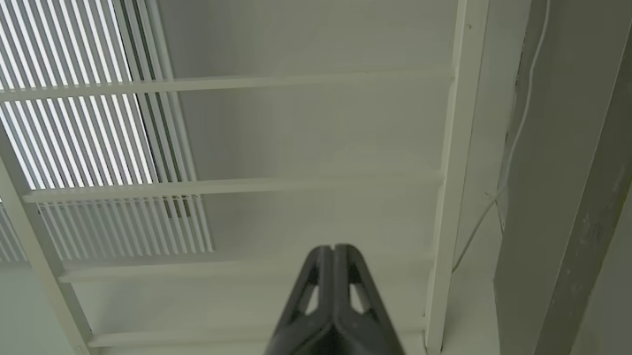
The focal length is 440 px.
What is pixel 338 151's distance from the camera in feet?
3.49

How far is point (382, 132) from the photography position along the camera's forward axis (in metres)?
1.04

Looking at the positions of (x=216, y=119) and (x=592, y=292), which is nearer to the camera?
(x=592, y=292)

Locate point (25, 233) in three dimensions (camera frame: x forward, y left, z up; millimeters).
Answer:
(858, 587, -113)

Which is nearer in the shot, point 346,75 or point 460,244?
point 346,75

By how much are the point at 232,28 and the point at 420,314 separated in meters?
0.77

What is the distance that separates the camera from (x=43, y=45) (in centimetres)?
80.0

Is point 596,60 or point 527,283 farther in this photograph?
point 527,283

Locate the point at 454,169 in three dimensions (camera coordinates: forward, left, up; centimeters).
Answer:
(80.2, -25.6, 1.5)

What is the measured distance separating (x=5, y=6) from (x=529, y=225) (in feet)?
3.48

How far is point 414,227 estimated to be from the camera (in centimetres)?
111.9

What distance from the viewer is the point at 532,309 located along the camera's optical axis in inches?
33.49

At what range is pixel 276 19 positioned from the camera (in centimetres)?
93.2

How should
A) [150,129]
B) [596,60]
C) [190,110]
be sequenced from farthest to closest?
[190,110], [150,129], [596,60]

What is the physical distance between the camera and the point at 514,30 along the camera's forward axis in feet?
3.01

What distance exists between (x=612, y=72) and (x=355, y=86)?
50.6 cm

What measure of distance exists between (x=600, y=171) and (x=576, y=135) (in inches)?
2.88

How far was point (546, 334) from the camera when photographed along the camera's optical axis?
0.81m

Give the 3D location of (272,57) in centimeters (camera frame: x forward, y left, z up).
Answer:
(96.3, 9.3, 25.6)

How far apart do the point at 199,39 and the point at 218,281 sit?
570 mm

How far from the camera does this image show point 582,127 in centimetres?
68.5

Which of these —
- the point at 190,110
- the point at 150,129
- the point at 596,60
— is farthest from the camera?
the point at 190,110

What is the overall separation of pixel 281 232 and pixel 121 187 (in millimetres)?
430
